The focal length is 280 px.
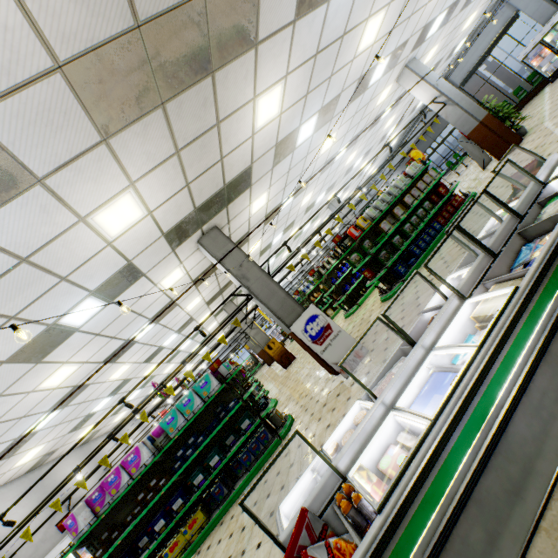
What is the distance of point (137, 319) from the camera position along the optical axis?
8070 millimetres

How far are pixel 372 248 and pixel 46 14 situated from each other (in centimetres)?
802

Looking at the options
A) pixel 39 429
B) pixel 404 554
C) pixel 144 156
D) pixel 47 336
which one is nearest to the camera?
pixel 404 554

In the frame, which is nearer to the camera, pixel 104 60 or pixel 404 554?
pixel 404 554

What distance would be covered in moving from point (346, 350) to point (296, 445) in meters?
2.26

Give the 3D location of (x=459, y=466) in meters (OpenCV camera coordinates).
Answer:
(1.05, 1.09, 1.63)

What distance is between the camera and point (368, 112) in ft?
36.1

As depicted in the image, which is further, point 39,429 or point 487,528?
point 39,429

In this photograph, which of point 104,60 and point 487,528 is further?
point 104,60

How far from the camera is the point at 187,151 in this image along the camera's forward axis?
4.69m

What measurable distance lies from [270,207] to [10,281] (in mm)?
7597

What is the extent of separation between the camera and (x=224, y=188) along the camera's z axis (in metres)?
6.56

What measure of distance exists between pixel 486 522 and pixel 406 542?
0.54 meters

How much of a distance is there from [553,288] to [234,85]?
15.8 ft

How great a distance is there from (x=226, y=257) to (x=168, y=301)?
2.96 m

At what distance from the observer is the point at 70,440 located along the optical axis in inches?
458

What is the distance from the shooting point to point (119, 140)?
3.58m

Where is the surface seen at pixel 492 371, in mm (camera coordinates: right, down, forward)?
(1386, 604, 1813)

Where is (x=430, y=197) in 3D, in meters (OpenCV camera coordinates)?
(5.09, -2.74, 9.39)

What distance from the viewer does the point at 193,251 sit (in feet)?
25.3

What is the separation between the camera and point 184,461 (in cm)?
624

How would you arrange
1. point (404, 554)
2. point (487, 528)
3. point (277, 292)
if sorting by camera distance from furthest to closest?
point (277, 292), point (487, 528), point (404, 554)

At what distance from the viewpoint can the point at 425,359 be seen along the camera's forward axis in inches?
91.0
